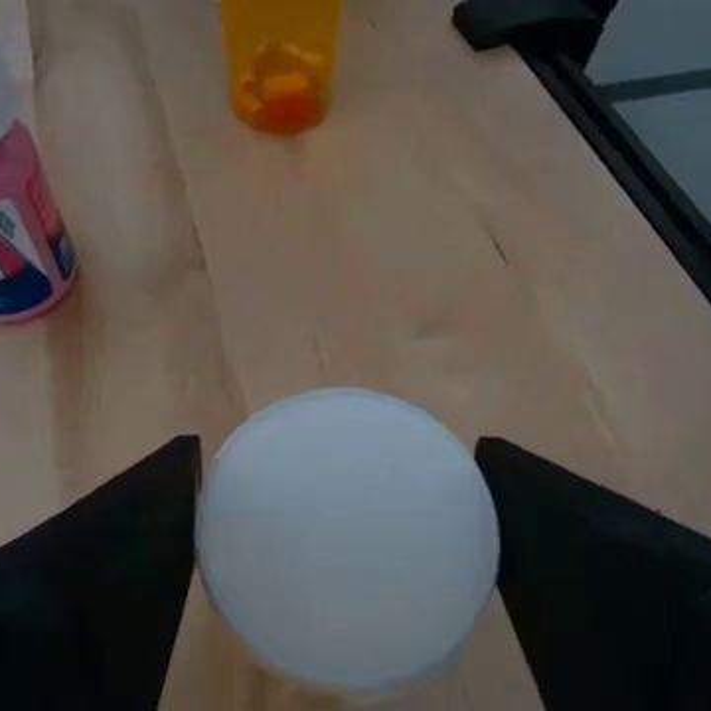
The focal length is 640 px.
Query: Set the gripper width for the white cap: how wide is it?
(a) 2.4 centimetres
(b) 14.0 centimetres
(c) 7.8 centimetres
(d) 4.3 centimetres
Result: (d)
